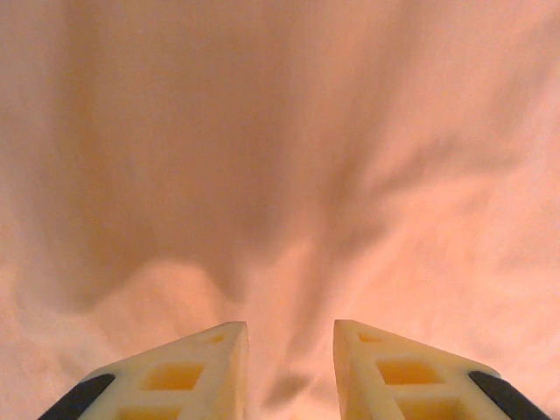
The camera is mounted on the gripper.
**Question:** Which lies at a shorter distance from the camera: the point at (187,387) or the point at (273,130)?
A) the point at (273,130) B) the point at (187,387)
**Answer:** B

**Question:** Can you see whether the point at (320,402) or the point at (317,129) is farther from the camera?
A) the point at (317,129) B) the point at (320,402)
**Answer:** B

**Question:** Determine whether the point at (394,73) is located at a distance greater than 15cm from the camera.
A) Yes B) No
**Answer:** B

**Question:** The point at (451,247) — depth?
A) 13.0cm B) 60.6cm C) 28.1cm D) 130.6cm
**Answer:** A

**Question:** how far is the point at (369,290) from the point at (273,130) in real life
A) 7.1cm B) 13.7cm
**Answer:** A

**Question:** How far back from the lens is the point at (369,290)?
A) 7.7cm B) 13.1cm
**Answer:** B

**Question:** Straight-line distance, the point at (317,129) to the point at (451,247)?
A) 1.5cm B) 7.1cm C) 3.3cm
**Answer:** B

